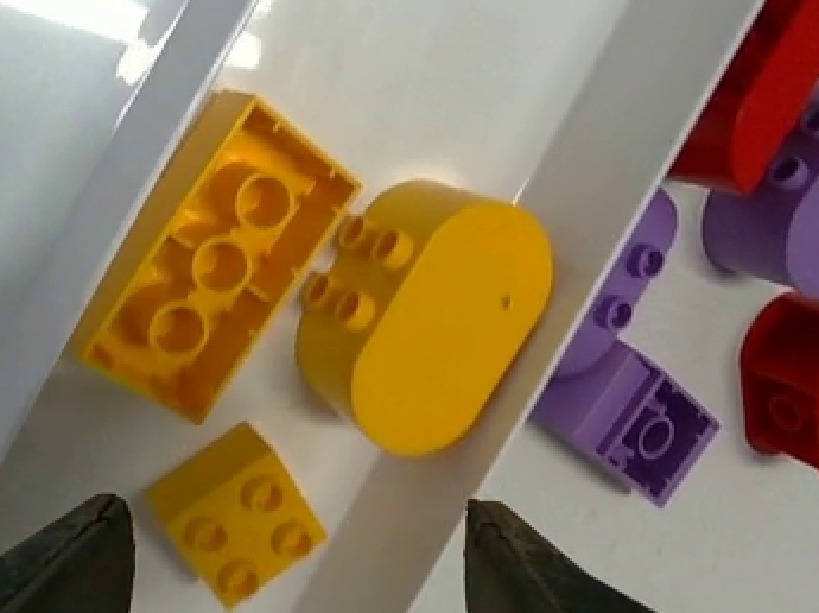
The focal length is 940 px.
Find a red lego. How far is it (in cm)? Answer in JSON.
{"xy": [813, 8], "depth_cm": 23.1}
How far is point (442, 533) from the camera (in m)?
0.23
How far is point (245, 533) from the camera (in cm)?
22.4
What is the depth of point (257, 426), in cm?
23.7
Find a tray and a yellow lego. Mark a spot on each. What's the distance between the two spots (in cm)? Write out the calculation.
Tray: pixel (502, 15), depth: about 22.5 cm
Yellow lego: pixel (229, 229), depth: about 19.5 cm
Offset across the image: about 8.6 cm
Depth offset = 22.5 - 19.5 = 3.0 cm
Distance = sqrt(offset across the image^2 + depth offset^2) = sqrt(8.6^2 + 3.0^2) = 9.1 cm
